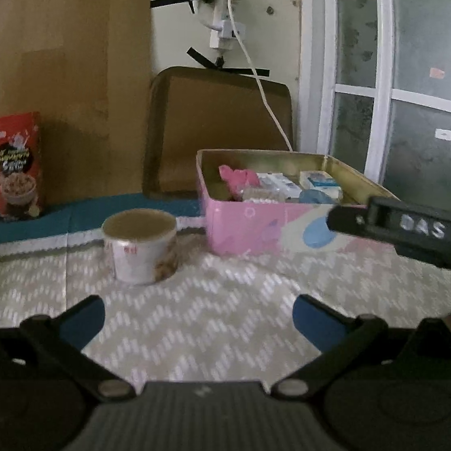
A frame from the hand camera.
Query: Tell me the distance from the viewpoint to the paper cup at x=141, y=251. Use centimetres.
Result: Around 29.3 cm
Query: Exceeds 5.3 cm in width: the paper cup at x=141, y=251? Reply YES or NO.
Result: YES
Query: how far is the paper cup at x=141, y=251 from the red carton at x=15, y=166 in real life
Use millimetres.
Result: Around 311 mm
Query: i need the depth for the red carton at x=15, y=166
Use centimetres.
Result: Around 42.6 cm
